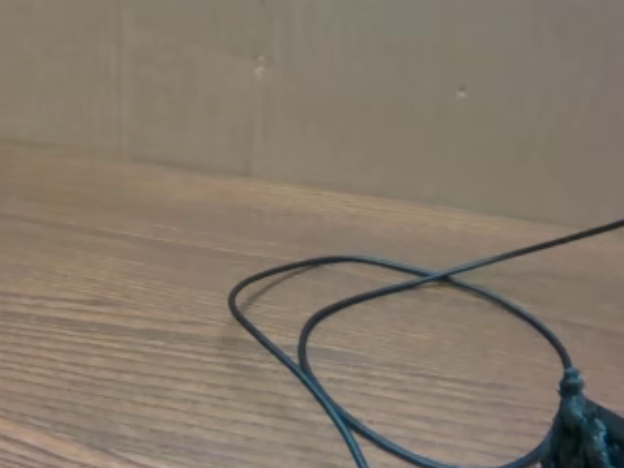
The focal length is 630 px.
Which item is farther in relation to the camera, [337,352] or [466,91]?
[466,91]

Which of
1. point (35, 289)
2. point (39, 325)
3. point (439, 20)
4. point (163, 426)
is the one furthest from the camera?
point (439, 20)

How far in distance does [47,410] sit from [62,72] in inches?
16.71

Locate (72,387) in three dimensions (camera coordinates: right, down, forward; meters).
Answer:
(-0.139, 0.089, 0.356)

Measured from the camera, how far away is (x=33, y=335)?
39.1 cm

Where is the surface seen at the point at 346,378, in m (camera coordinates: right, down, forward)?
(0.020, 0.087, 0.392)

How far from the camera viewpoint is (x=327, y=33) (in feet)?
1.909

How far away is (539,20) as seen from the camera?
549mm

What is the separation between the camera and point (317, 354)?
40.8cm

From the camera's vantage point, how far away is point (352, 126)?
2.021 feet

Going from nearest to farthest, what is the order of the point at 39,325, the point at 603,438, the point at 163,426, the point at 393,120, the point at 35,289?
the point at 603,438, the point at 163,426, the point at 39,325, the point at 35,289, the point at 393,120

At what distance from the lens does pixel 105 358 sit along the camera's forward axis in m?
0.381

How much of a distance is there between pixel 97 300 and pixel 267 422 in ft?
0.524

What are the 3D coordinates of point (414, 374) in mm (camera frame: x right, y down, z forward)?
(62, 86, 402)

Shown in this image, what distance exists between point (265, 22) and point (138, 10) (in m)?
0.132

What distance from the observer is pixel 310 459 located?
33.2cm

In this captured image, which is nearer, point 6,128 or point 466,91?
point 466,91

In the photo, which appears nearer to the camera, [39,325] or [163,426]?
[163,426]

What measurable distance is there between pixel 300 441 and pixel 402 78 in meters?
0.366

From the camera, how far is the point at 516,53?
0.564 meters

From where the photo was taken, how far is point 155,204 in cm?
57.5

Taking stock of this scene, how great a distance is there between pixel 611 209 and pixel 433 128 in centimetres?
17.9

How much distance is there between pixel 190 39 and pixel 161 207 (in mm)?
174
